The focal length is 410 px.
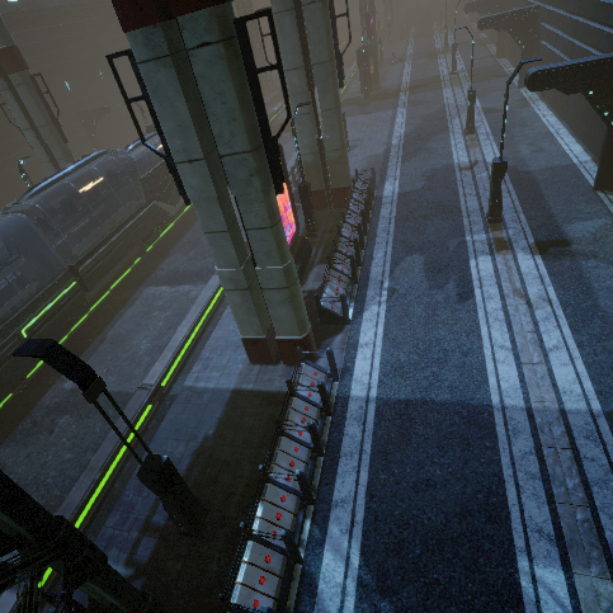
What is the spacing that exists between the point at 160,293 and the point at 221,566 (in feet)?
46.0

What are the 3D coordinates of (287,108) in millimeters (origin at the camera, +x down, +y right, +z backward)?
(-3998, -413, -8179)

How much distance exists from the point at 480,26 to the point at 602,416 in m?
29.5

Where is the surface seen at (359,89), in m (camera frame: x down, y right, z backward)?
(-22.38, 5.33, -42.28)

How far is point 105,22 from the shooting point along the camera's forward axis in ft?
138

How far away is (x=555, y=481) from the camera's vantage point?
867cm

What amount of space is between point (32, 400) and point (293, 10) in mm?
18350

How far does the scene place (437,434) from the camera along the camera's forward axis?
9960 millimetres

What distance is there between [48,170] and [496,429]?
25843 mm

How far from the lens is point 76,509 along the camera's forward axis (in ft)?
34.0

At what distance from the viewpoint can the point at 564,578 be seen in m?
7.42

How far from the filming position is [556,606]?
711cm

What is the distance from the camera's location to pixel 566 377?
34.8 ft

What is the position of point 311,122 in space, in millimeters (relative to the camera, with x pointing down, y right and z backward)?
(-8298, 162, -18338)

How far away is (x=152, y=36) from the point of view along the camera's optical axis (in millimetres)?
7478

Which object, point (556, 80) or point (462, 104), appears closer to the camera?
point (556, 80)

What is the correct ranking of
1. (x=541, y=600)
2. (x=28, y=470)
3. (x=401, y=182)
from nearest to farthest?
1. (x=541, y=600)
2. (x=28, y=470)
3. (x=401, y=182)

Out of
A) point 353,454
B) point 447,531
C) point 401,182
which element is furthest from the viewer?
point 401,182

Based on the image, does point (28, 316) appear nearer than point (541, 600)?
No

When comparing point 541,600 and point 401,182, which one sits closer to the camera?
point 541,600

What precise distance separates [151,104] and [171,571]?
10.0 m

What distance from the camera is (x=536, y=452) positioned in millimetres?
9264

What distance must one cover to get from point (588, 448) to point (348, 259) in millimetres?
9557
